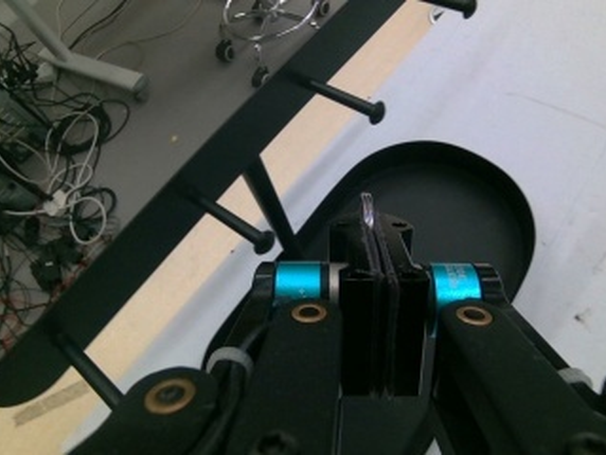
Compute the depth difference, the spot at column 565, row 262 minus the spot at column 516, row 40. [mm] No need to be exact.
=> -104 mm
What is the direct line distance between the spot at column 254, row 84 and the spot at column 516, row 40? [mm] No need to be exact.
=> 1103 mm
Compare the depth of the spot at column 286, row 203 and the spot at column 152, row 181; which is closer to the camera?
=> the spot at column 286, row 203
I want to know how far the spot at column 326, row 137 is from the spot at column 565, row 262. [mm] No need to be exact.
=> 231 mm
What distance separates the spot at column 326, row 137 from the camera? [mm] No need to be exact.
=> 399 mm
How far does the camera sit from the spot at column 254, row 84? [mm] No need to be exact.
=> 1391 mm
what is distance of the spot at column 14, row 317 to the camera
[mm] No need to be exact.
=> 1218 mm
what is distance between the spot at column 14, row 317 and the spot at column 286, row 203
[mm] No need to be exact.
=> 1206 mm
